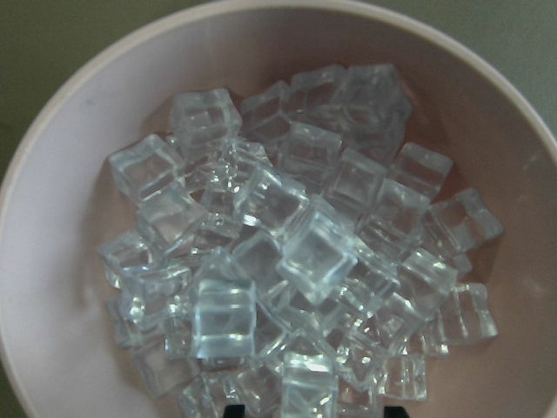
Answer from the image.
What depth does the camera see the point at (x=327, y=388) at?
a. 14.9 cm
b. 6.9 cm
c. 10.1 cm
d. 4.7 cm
a. 14.9 cm

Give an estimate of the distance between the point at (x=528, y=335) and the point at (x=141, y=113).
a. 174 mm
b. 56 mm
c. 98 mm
a. 174 mm

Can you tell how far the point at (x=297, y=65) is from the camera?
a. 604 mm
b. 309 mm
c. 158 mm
c. 158 mm

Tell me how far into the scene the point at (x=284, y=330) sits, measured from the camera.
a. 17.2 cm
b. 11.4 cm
a. 17.2 cm

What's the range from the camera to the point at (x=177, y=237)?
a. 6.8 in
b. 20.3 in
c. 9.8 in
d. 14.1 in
a. 6.8 in

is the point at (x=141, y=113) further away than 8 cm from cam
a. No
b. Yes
b. Yes

